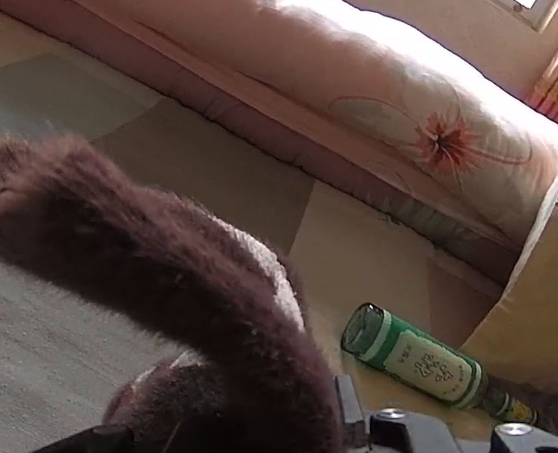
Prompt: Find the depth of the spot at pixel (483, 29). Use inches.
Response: Somewhere near 92.2 in.

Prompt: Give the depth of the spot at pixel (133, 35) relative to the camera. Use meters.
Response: Estimated at 0.787 m.

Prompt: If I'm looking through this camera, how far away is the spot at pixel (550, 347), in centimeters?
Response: That's 55.8 cm.

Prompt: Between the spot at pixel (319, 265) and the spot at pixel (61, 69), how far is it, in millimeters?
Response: Somewhere around 462 mm.

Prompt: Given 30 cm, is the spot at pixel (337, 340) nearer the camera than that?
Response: no

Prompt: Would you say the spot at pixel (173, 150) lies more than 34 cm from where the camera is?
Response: yes

